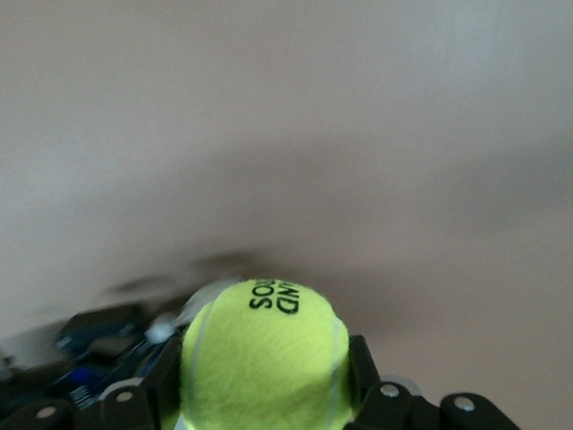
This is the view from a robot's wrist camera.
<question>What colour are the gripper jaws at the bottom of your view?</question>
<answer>The gripper jaws are black.</answer>
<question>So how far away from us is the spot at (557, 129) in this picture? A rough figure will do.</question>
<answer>Roughly 31 centimeters.</answer>
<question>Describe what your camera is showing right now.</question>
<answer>A yellow-green tennis ball with black lettering sits between black gripper jaws, with some dark electronic-looking parts at the lower left and a plain greyish-beige surface with soft shadows behind.</answer>
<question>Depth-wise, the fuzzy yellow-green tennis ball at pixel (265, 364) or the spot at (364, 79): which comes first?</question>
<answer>The nearer one is the fuzzy yellow-green tennis ball at pixel (265, 364).</answer>
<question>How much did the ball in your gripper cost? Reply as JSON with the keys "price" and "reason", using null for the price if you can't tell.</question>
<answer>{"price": null, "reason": "I can't tell what the ball cost from the picture."}</answer>
